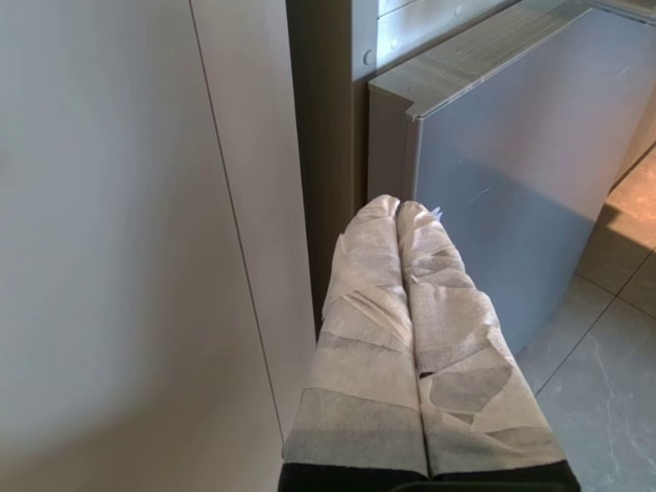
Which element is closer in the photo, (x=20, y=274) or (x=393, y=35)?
(x=20, y=274)

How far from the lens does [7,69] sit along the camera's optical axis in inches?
9.80

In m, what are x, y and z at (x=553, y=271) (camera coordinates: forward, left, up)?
(0.905, -0.372, -0.043)

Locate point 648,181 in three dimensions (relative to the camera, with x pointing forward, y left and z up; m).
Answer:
(1.459, -0.859, 0.175)

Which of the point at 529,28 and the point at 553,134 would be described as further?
the point at 553,134

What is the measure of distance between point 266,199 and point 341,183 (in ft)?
0.250

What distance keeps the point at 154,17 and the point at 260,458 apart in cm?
52.7

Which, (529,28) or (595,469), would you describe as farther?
(595,469)

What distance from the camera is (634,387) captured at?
106.0 cm

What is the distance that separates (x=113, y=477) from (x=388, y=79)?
39.5cm

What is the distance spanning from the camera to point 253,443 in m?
0.620

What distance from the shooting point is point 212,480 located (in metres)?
0.596

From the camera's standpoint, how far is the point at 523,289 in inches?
32.10

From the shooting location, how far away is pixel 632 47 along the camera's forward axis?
0.606 m

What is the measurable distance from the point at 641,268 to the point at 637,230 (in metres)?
0.127

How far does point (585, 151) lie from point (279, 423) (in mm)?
506

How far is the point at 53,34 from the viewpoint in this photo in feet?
0.837

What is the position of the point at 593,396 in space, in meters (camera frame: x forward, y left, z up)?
(1.052, -0.514, -0.294)

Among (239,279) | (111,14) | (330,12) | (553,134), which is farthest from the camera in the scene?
(553,134)

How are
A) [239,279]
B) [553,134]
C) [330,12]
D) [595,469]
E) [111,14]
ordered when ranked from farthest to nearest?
[595,469]
[553,134]
[239,279]
[330,12]
[111,14]

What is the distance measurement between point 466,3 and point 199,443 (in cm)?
46.8

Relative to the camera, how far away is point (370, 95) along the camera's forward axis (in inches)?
15.70

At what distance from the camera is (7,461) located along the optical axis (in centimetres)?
37.1
